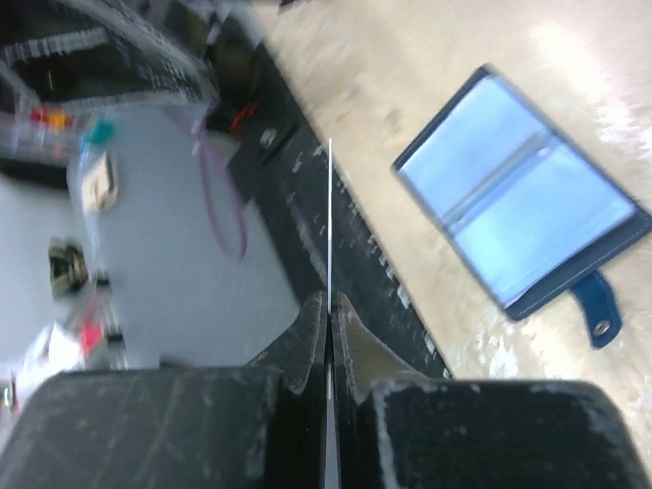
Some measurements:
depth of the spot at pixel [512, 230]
267 millimetres.
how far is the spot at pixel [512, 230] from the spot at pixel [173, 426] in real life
272 millimetres.
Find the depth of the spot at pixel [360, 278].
360 millimetres.
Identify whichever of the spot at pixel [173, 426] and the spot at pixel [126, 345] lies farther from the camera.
The spot at pixel [126, 345].
